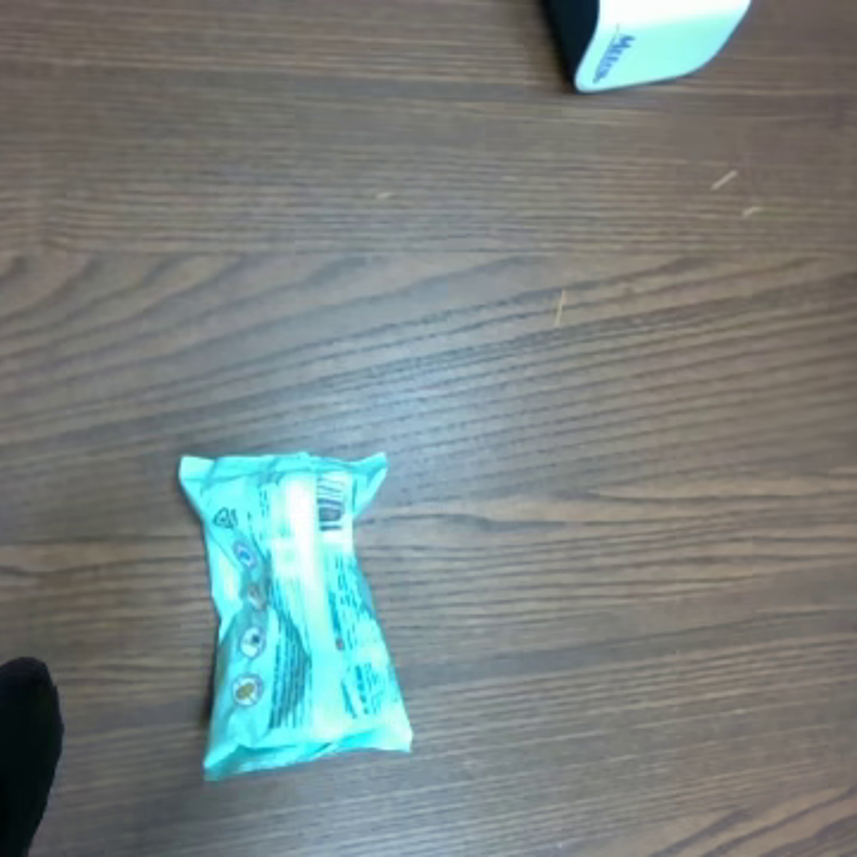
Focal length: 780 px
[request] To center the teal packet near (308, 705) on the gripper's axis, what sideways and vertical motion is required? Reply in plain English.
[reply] It's 2.2 in left and 6.3 in down in the gripper's frame.
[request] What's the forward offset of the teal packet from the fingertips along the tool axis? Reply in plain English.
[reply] About 6.1 in, forward only.
